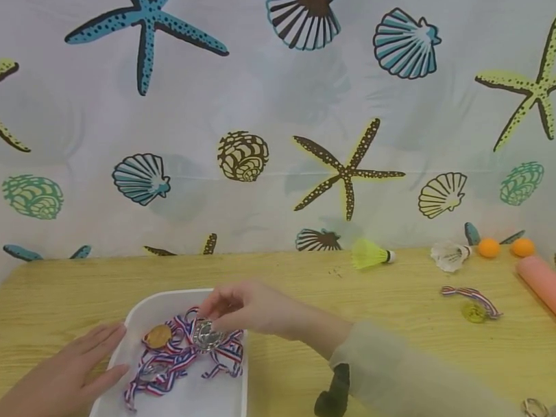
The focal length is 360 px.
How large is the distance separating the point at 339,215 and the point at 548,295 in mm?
381

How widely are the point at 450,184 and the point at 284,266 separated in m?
0.349

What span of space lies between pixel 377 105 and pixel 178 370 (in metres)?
0.505

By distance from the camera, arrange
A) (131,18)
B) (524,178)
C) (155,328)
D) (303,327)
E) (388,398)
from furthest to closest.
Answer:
(524,178), (155,328), (131,18), (303,327), (388,398)

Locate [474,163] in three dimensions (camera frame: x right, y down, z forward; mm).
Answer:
(345, -88, 612)

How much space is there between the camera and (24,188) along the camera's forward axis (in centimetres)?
62.4

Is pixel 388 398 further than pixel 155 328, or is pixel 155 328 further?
pixel 155 328

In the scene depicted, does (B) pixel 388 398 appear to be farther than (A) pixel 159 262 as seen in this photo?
No

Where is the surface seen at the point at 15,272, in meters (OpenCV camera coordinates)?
(-0.475, 0.129, 0.708)

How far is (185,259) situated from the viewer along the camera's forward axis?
27.88 inches

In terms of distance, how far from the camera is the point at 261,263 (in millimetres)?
700

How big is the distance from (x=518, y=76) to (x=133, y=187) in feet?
2.114

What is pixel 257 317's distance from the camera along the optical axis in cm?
38.2

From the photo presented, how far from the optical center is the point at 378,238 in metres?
0.697

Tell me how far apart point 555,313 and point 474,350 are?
0.172 meters

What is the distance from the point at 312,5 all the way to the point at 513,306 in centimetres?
60.3

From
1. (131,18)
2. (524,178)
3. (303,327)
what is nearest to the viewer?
(303,327)

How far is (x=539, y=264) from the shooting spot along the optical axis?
1.996 feet

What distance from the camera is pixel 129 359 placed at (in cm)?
49.7

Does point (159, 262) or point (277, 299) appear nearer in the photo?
point (277, 299)

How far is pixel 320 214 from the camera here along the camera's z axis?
67.1 centimetres

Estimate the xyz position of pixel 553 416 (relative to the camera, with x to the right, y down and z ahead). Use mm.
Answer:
(343, 287, 429)

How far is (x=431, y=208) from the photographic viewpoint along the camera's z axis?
26.27 inches
